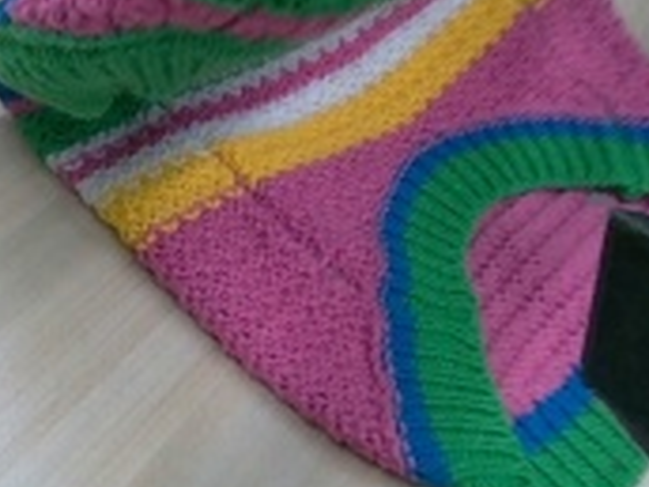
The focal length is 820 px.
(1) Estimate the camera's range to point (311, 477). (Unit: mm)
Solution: 158 mm
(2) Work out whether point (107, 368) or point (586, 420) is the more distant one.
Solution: Point (586, 420)
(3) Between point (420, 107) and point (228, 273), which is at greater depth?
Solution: Point (420, 107)
